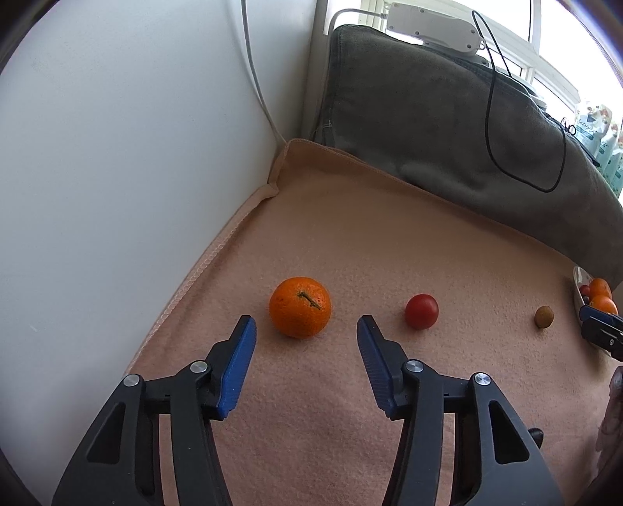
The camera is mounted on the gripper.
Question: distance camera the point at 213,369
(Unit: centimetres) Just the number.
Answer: 7.4

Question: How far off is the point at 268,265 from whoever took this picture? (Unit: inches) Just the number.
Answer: 6.9

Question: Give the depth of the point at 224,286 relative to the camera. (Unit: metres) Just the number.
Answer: 0.158

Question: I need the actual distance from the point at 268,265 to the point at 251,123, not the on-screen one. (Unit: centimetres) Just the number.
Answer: 11.4

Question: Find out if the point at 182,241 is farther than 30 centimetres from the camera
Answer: Nope

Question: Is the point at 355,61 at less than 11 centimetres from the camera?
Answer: Nope

